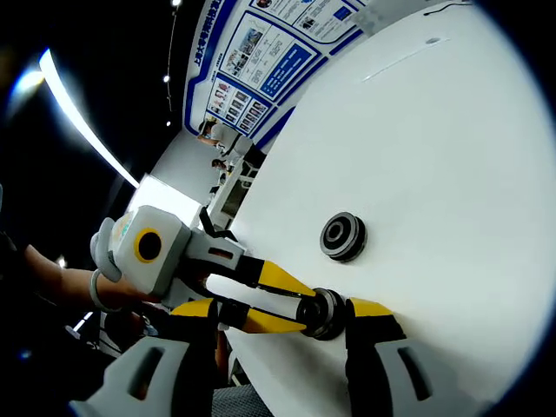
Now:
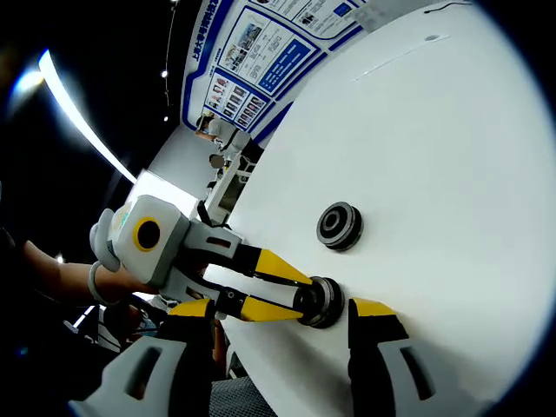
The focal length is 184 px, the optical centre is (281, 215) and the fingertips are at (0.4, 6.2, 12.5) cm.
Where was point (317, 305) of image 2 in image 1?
[320, 317]
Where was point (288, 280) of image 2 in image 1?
[291, 292]
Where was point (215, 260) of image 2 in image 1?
[217, 270]
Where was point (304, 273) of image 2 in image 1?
[307, 284]
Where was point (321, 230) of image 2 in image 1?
[324, 241]
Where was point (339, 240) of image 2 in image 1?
[342, 251]
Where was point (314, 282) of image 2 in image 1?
[318, 294]
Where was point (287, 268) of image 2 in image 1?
[290, 280]
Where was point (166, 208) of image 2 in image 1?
[167, 219]
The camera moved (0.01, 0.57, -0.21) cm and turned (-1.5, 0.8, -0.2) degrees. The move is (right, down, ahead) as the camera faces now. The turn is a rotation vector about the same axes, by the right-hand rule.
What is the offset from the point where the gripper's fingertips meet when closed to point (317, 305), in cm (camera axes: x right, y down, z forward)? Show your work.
Match in image 1: (320, 317)
Lens distortion: too large to triangulate
Estimated depth ≈ 12.3 cm
Right of the camera ≈ 2.6 cm
Down from the camera ≈ 6.7 cm
From the fingertips = (right, down, depth) − fingertips = (2.6, 6.7, 12.3) − (0.4, 6.2, 12.5) = (2.2, 0.5, -0.2) cm
If I closed now, would that point be between the fingertips? maybe
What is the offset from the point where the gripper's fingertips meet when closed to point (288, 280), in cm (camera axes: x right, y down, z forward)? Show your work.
Match in image 1: (291, 292)
Lens distortion: small
Without the rotation = (291, 292) rotated by (1.5, -0.8, 0.2) degrees = (288, 286)
Disparity in y = 286 − 280 = 6 px, too small to triangulate
Estimated depth ≈ 13.5 cm
Right of the camera ≈ 0.6 cm
Down from the camera ≈ 5.0 cm
From the fingertips = (right, down, depth) − fingertips = (0.6, 5.0, 13.5) − (0.4, 6.2, 12.5) = (0.2, -1.2, 1.0) cm
If I closed now, would that point be between the fingertips? maybe
